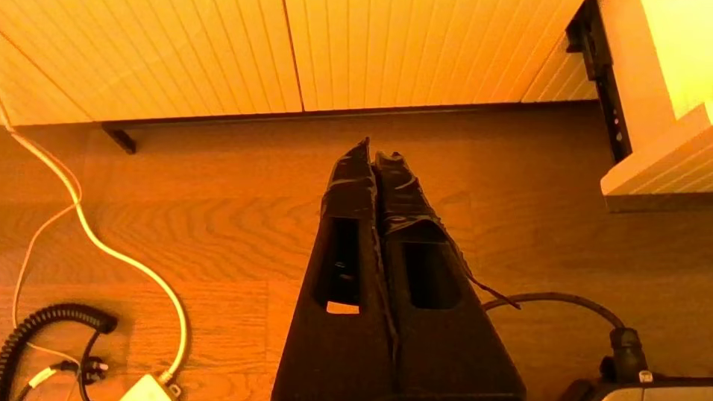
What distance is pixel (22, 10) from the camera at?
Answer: The camera is 47.1cm from pixel (22, 10).
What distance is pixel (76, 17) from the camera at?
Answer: The camera is 48.8cm from pixel (76, 17).
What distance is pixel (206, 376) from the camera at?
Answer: The camera is 71.4cm from pixel (206, 376).
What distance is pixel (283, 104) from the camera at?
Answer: The camera is 67.9cm from pixel (283, 104).
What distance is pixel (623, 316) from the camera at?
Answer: The camera is 75.2cm from pixel (623, 316).
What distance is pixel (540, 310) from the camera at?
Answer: The camera is 74.8cm from pixel (540, 310).
